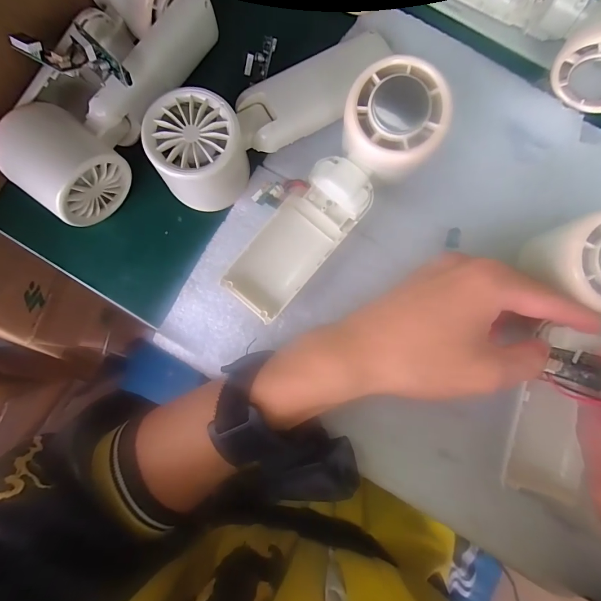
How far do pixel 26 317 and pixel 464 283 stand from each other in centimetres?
52.3

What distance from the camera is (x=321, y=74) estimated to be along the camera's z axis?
0.740 ft

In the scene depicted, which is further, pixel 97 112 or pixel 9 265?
pixel 9 265

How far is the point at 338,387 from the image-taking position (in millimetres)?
174

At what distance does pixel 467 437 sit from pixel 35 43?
1.137ft

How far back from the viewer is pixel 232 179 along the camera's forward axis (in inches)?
8.67

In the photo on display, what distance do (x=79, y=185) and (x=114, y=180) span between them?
25 millimetres

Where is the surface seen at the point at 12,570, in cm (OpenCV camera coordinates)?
(-12.9, 12.1, 15.8)

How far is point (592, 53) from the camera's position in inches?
8.34

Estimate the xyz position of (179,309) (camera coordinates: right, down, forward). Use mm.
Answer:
(-84, 6, 246)

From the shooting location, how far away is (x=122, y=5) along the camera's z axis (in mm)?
216

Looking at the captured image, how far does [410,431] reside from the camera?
237 mm

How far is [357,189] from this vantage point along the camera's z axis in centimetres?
21.1

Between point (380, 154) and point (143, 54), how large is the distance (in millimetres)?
156

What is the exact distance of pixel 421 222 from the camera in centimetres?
24.0

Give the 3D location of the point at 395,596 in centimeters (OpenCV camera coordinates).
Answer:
(5.9, 18.3, 21.9)

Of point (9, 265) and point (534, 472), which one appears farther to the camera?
point (9, 265)

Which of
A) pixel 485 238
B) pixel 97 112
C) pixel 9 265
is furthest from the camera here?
pixel 9 265

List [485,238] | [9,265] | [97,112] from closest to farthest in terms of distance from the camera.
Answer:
[97,112] < [485,238] < [9,265]

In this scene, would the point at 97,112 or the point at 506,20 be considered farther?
the point at 506,20

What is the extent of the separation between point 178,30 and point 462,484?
339mm

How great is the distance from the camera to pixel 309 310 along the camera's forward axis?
0.240 meters

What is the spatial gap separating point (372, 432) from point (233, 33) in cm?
29.6
